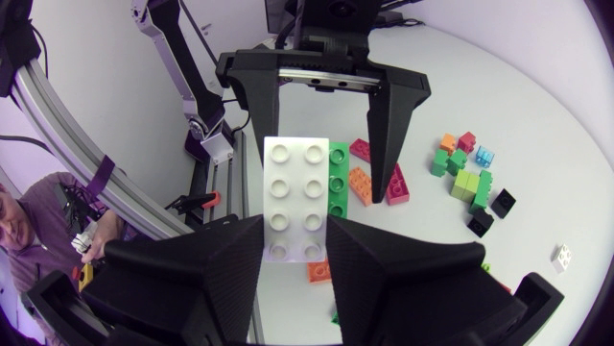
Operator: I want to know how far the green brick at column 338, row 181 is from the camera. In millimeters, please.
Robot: 122 millimeters.
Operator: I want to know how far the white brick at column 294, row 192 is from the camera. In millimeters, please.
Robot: 107 millimeters.
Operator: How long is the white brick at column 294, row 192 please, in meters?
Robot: 0.063 meters.
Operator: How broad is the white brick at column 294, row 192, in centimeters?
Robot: 3.2 centimeters.
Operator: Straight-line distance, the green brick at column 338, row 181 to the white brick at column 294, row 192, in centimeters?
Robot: 2.9 centimeters.
